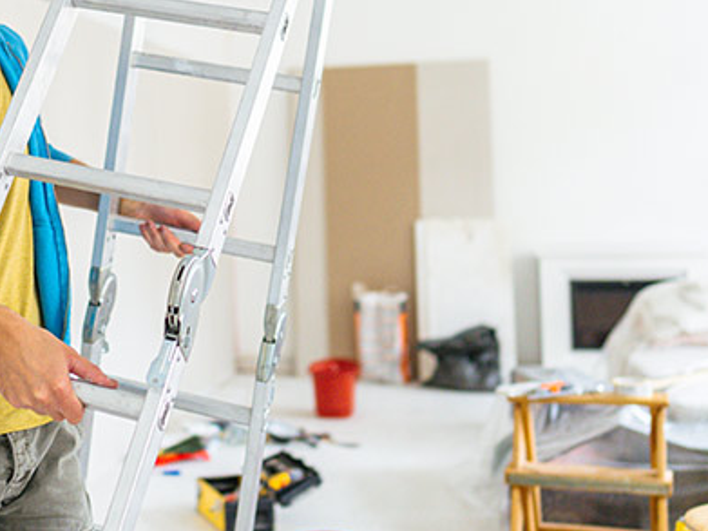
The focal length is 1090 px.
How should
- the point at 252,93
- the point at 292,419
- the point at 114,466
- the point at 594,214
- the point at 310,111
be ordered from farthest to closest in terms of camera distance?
the point at 594,214
the point at 292,419
the point at 114,466
the point at 310,111
the point at 252,93

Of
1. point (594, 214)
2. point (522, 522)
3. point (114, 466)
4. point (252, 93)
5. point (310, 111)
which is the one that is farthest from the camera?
point (594, 214)

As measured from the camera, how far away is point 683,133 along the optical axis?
23.2 ft

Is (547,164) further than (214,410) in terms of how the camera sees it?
Yes

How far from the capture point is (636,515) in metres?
3.56

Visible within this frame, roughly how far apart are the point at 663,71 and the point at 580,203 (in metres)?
0.98

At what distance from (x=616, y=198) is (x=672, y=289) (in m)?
1.87

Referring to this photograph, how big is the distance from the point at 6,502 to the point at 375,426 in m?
4.24

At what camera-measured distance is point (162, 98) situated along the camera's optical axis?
5825 millimetres

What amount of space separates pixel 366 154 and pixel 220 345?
1.58 m

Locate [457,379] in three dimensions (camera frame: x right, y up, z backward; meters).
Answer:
(0.62, -0.69, -6.68)

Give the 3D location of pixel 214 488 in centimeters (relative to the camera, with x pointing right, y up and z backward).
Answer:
(-52, -83, -408)

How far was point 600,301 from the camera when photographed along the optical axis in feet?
22.9

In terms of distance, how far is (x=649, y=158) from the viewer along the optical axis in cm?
710

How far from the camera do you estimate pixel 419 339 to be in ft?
23.1

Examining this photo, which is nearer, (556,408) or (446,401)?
(556,408)

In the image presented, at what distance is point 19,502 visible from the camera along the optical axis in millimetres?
1597

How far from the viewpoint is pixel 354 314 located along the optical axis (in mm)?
7229

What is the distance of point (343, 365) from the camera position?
19.9 ft

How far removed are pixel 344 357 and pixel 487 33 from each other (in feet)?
7.60

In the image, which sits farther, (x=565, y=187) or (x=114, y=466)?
(x=565, y=187)

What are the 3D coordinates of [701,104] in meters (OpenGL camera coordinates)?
(2.17, 1.01, -7.05)

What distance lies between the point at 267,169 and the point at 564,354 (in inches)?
88.9
